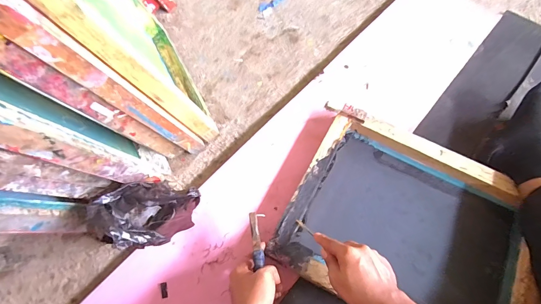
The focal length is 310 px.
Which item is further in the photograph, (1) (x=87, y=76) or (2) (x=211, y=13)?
(2) (x=211, y=13)

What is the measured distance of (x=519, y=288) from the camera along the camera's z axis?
0.536 m

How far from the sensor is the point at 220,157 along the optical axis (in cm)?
70.7

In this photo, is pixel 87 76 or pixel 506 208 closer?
pixel 87 76

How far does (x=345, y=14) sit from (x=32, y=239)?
92.3cm

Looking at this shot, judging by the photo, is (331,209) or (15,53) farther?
(331,209)

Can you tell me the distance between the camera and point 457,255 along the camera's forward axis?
1.886 ft

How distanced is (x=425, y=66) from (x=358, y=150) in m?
0.326

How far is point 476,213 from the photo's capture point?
0.602m

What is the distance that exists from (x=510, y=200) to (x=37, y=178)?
0.807m

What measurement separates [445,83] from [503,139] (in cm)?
19.8

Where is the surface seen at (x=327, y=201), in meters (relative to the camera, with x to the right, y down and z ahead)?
(0.121, 0.105, 0.656)

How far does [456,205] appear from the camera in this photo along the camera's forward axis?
607mm

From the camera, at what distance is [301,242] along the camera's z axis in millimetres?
599

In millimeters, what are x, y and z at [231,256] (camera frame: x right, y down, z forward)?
(-73, 199, 587)

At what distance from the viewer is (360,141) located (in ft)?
2.289

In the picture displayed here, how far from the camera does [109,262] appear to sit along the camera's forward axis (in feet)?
1.915

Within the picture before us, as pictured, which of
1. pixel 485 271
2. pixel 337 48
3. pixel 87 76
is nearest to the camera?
pixel 87 76

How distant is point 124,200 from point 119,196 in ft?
0.051

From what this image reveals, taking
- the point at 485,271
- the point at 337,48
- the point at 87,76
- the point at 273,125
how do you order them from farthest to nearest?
the point at 337,48
the point at 273,125
the point at 485,271
the point at 87,76

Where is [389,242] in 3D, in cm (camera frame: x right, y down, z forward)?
(23.6, 18.0, 61.0)

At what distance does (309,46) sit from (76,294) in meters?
0.767
